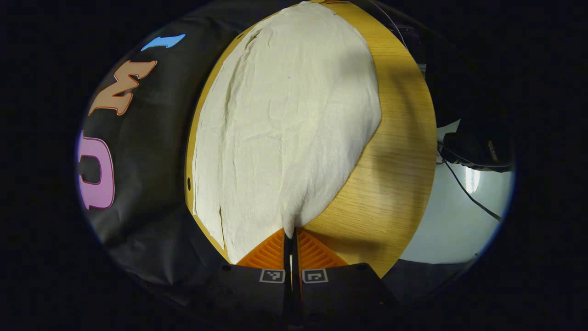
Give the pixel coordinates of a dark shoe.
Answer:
(477, 151)

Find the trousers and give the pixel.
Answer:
[285, 124]

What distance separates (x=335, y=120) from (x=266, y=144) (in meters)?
0.09

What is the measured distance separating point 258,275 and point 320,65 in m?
0.21

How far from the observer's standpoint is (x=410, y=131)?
3.20 inches

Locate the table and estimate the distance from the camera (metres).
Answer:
(390, 184), 0.094 metres

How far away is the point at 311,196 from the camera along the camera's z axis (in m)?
0.13

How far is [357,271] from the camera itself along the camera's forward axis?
5.8 centimetres

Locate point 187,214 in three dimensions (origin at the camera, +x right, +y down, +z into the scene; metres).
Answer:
(-0.502, 0.245, 0.529)

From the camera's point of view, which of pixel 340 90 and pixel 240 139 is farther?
pixel 240 139

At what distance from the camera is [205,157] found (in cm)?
31.4

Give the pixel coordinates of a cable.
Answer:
(471,197)

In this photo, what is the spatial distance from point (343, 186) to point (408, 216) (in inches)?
2.52

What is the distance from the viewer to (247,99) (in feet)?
0.67

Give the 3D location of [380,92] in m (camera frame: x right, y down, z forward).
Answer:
(0.073, -0.072, 0.092)

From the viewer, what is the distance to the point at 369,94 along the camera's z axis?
0.313ft

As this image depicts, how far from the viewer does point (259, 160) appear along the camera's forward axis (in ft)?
0.60

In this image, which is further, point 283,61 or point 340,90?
point 283,61

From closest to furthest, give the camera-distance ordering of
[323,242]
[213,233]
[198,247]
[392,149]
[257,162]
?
[392,149]
[323,242]
[257,162]
[213,233]
[198,247]

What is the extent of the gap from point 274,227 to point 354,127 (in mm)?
154

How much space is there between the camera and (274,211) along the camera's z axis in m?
0.17
